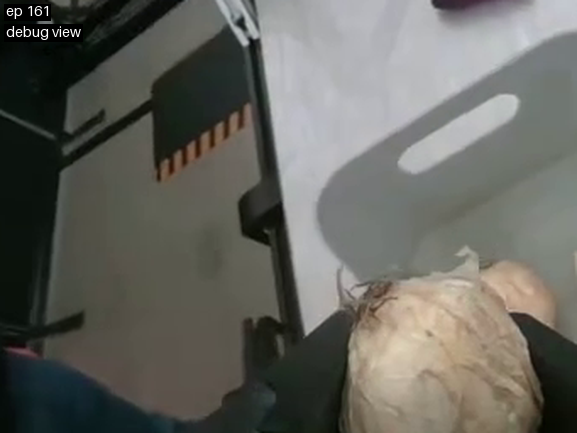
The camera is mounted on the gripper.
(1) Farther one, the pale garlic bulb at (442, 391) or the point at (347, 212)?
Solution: the point at (347, 212)
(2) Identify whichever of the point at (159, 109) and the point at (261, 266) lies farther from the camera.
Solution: the point at (159, 109)
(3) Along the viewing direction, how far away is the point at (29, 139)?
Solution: 2.437 meters
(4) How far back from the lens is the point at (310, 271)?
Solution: 0.337 meters
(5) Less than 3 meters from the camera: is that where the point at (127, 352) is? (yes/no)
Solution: yes
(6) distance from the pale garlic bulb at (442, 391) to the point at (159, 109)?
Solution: 2.203 meters
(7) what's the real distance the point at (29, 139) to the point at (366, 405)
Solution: 2.595 meters
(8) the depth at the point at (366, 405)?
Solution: 0.081 meters
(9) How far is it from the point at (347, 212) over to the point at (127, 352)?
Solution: 1.680 meters
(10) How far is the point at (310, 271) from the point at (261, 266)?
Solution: 0.043 meters
